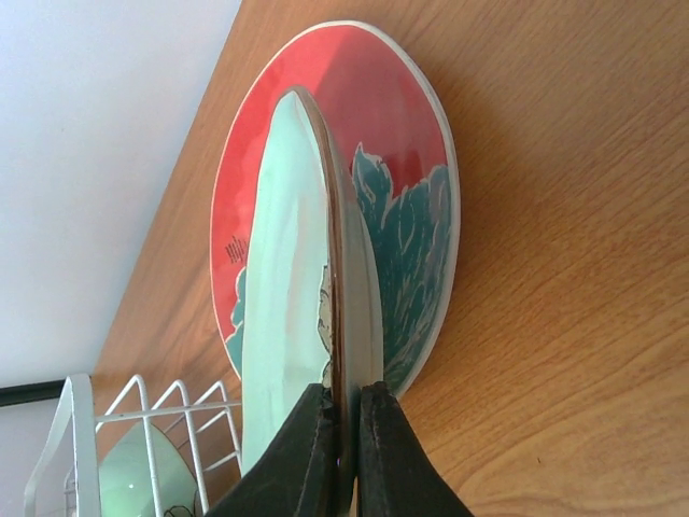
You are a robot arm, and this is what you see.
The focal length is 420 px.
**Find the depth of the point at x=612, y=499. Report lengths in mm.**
That's 133 mm.

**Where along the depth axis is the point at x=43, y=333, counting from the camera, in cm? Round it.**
It's about 67 cm away.

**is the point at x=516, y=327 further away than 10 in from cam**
no

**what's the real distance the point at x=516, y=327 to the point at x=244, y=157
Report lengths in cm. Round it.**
That's roughly 21 cm.

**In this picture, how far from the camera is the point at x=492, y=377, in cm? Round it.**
17 cm from the camera.

